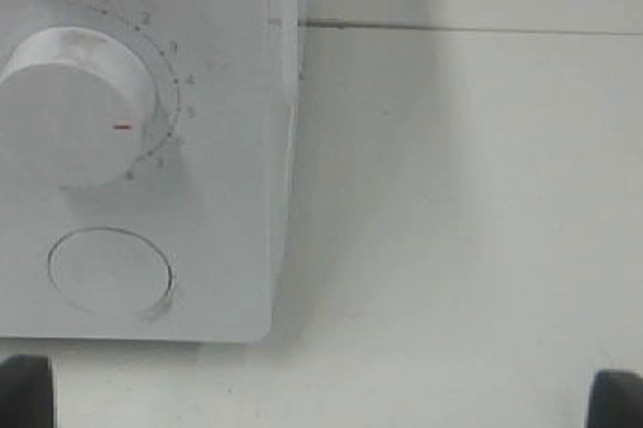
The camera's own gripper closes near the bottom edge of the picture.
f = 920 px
[request] Distance from the jaw tips to the round button at (109, 272) along the approach axis?
[reply] about 145 millimeters
[request] Relative to my gripper, is the round button at (109, 272) on the left or the right?
[reply] left
